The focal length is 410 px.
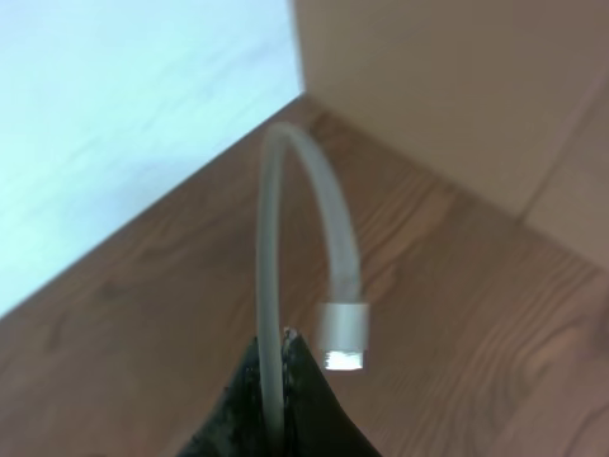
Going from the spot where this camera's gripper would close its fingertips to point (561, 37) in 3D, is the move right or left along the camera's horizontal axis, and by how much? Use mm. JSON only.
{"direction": "right", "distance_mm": 239}

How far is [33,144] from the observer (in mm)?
451

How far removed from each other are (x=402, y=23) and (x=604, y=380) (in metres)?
0.452

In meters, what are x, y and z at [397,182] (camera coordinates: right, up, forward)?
(0.137, 0.069, 0.633)

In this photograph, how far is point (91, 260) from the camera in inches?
23.18

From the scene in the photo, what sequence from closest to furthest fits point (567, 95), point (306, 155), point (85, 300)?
point (567, 95), point (85, 300), point (306, 155)

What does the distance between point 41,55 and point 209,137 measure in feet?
0.921

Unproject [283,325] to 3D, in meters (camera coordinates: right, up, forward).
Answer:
(-0.028, -0.121, 0.515)

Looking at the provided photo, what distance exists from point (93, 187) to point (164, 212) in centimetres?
11.8

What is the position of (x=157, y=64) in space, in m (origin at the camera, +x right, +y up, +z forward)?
(-0.191, 0.213, 0.516)

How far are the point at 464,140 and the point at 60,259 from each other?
586 mm

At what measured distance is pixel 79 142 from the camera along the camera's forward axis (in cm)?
49.3

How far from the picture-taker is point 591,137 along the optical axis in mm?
434

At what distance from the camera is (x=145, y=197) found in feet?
2.050

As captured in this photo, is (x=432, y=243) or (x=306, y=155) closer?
(x=432, y=243)

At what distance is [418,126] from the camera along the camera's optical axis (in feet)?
1.968

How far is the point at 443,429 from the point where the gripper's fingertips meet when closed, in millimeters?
419

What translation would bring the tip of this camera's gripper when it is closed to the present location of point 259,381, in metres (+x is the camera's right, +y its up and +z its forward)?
(0.002, 0.008, -0.024)

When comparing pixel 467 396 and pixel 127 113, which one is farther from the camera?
pixel 127 113

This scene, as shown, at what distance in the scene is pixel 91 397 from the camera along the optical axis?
47.8 cm

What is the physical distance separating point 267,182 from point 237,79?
166 millimetres

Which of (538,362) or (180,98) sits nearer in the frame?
(538,362)

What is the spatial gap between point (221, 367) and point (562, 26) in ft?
1.607

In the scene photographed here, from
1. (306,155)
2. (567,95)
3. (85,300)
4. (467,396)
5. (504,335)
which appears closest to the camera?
(567,95)

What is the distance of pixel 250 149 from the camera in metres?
0.696

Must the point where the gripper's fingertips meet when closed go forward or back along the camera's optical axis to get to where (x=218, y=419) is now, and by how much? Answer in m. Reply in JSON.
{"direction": "back", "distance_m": 0.035}

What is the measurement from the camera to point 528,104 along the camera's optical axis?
0.457m
